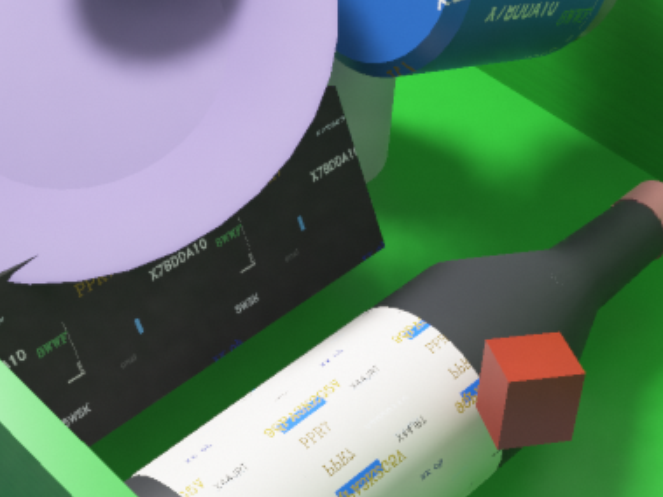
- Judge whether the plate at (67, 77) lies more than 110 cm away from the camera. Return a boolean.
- false
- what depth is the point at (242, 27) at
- about 46.9 cm
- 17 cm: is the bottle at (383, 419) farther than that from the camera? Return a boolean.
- true
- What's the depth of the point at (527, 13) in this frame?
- about 49.3 cm
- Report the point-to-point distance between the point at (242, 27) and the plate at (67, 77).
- about 6.8 cm
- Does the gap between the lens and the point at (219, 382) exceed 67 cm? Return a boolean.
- false
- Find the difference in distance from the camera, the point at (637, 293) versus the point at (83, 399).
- about 11.9 cm
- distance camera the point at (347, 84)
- about 56.0 cm
